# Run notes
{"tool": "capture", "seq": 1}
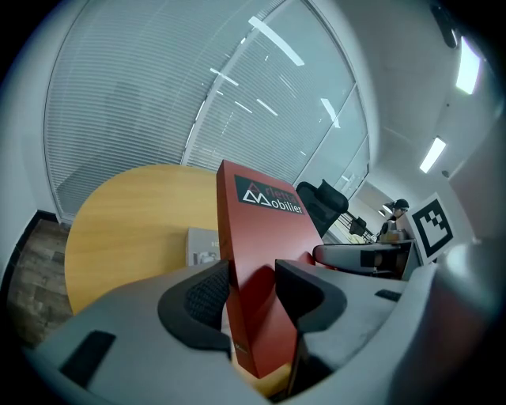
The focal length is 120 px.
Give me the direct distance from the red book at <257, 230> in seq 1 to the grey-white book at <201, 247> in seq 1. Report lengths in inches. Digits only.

7.8

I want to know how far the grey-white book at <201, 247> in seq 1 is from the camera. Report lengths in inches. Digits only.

10.1

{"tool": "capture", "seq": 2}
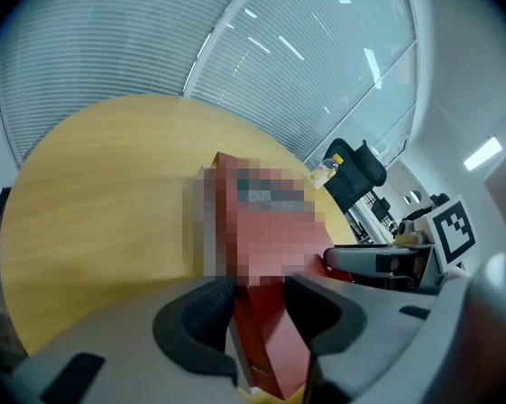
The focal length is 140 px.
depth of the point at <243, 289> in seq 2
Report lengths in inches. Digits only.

3.5

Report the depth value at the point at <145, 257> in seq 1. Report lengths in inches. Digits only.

7.7

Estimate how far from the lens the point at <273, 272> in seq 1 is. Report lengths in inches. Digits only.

4.0

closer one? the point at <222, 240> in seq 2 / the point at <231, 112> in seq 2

point at <222, 240> in seq 2

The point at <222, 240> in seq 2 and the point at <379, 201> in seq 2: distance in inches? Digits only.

138.8

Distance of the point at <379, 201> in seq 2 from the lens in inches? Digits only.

90.9

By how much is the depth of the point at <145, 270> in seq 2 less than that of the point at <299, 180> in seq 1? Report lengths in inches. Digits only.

48.2

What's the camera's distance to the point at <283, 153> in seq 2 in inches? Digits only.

25.5

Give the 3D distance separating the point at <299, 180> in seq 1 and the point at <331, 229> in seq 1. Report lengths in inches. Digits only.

26.4

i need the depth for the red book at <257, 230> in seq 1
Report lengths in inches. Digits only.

4.6

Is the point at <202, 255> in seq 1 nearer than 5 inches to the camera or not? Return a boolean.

false

